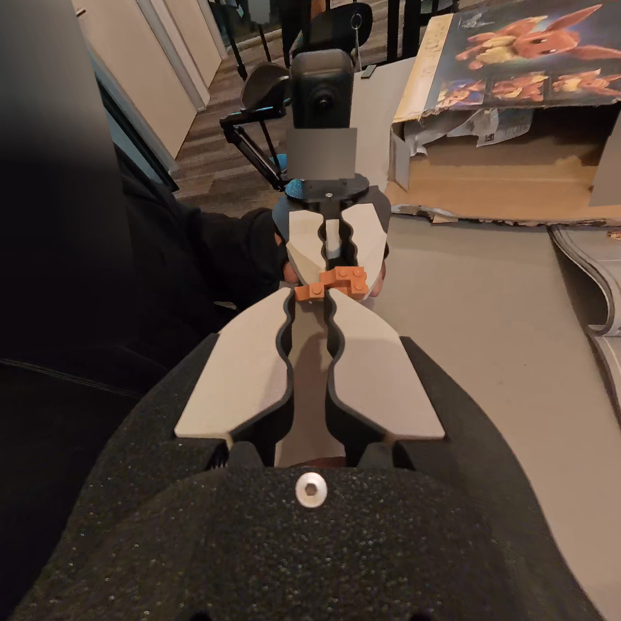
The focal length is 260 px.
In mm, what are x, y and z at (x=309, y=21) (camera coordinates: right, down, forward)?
(-8, -1654, 1490)

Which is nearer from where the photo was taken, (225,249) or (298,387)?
(298,387)

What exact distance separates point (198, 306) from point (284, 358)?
247mm

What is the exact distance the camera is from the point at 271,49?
3.027m

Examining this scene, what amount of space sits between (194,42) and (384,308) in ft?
13.086

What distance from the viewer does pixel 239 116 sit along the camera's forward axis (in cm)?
44.8

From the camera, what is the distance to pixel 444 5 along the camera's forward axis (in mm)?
2274

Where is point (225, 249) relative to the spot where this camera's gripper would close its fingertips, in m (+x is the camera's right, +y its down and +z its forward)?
(-0.109, -0.069, 0.189)

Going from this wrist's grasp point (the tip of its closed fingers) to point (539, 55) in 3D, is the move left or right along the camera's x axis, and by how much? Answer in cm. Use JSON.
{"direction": "right", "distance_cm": 26.7}

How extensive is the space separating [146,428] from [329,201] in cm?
19.9

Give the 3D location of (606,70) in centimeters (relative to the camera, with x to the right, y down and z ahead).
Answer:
(30.4, -24.6, 26.8)

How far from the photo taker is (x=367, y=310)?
109 millimetres

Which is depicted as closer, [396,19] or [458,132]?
[458,132]

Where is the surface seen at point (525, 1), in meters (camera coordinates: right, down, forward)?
(0.305, -0.439, 0.370)

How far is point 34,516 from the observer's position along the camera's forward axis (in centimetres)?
15.1

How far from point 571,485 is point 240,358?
26.1cm

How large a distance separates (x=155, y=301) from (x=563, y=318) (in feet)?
1.250

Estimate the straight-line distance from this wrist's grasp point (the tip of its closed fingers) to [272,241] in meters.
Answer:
0.191

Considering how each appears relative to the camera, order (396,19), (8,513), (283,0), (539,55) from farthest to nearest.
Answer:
1. (396,19)
2. (283,0)
3. (539,55)
4. (8,513)

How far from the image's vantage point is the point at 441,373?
0.265ft

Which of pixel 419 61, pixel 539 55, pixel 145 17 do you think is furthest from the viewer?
pixel 145 17

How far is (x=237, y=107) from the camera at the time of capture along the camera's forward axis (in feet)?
8.417

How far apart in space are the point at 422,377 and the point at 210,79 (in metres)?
4.205

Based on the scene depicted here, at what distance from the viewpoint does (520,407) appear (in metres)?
0.217

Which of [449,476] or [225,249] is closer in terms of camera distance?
[449,476]

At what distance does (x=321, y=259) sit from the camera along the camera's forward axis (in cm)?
16.8

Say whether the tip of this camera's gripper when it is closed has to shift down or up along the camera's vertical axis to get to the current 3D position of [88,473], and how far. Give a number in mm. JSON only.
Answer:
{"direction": "down", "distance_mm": 121}
